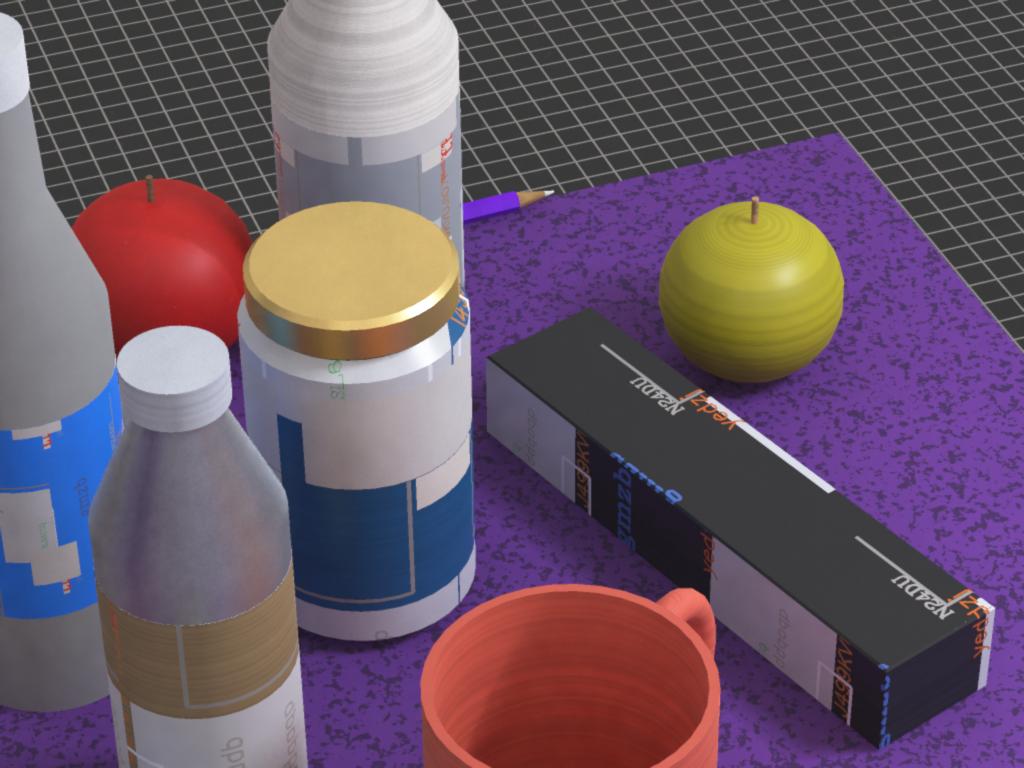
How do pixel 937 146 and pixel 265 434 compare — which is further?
pixel 937 146

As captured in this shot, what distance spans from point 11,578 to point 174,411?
5.69 inches

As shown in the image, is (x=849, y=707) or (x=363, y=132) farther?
(x=363, y=132)

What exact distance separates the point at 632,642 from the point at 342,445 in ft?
0.38

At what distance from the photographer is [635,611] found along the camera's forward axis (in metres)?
0.86

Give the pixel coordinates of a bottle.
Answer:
(194, 571)

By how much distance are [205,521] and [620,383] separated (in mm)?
245

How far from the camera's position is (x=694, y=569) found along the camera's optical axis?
988 mm

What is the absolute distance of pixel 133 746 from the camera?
875 millimetres

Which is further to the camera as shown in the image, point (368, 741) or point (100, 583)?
point (368, 741)

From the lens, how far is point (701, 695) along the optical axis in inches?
33.47

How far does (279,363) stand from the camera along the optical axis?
915mm

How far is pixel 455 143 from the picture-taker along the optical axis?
3.443ft

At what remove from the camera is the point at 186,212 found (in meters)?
1.06

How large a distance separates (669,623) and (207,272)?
0.27m

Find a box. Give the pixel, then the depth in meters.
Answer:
(741, 526), 0.972 meters

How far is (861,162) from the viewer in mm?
1196

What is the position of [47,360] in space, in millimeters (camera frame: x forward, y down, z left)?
(876, -7, 134)

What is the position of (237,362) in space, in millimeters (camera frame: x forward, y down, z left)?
(1099, -8, 100)
